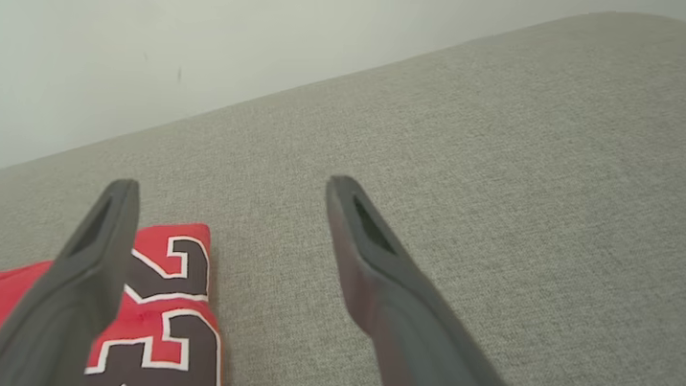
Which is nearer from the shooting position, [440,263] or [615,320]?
[615,320]

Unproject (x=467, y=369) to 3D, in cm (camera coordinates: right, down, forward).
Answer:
(1.7, 2.4, 7.0)

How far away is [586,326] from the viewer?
20.0cm

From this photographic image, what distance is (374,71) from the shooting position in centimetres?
45.5

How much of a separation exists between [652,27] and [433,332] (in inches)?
17.82

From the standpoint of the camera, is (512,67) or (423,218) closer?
(423,218)

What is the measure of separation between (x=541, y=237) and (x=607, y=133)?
9.8 cm

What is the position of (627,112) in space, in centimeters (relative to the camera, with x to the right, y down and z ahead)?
(16.7, -4.9, 31.1)

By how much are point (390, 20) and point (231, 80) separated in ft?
0.709

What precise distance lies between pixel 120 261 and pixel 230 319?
0.144 m

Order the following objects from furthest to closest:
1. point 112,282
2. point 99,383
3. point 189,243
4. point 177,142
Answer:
point 177,142, point 189,243, point 99,383, point 112,282

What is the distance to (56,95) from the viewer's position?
0.569m

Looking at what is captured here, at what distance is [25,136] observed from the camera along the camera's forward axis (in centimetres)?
58.8

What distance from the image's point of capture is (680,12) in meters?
0.652

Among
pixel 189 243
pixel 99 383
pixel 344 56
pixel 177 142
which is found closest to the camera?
pixel 99 383

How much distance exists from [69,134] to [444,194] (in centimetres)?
55.4

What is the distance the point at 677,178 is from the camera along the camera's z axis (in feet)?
0.843

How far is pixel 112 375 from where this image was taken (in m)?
0.164

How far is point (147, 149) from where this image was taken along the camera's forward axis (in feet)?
1.283

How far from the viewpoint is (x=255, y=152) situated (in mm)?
342

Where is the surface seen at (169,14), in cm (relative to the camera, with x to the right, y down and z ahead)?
(-21.5, -22.4, 54.6)

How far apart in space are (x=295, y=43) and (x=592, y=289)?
18.69 inches

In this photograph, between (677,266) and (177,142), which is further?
(177,142)
